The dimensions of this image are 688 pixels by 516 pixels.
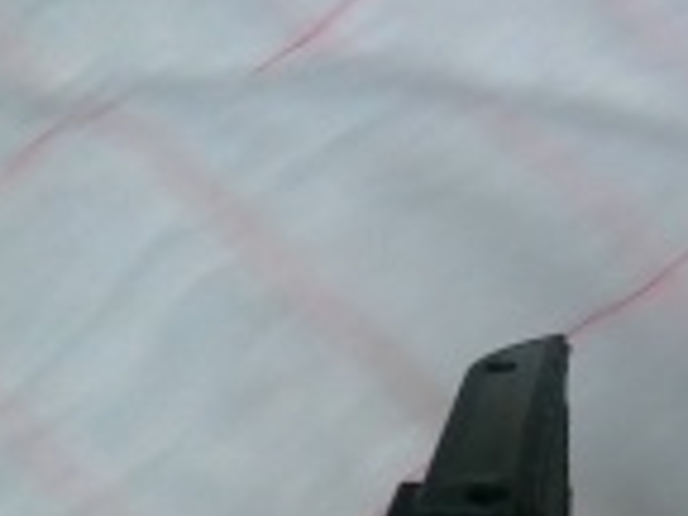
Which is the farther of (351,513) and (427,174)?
(427,174)

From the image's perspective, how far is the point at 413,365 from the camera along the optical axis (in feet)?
0.551

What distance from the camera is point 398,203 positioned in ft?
0.618

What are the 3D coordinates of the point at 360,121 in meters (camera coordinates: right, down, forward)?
(0.004, -0.025, 0.202)

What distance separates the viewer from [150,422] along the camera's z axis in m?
0.172

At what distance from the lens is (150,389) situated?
0.175m

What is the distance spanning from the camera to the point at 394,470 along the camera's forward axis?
157 mm

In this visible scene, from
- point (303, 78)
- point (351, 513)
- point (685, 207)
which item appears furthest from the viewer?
point (303, 78)

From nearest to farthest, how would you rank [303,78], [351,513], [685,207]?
[351,513], [685,207], [303,78]

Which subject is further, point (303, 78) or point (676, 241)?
point (303, 78)

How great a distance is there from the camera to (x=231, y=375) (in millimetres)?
174

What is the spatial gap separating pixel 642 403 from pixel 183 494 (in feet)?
0.231

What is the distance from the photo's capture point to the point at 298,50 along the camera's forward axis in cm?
21.7

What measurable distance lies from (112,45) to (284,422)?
0.096m

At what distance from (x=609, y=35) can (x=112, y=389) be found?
0.112 metres

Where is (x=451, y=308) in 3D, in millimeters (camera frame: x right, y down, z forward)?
(18, 8, 173)

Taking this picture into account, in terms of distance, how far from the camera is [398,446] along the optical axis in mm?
159

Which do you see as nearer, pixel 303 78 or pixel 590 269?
pixel 590 269

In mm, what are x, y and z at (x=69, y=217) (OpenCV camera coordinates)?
(-46, -6, 201)

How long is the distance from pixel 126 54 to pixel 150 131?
0.073 feet

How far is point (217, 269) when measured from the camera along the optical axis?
187 mm

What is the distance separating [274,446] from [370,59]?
8.4 centimetres

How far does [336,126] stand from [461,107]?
0.076 ft
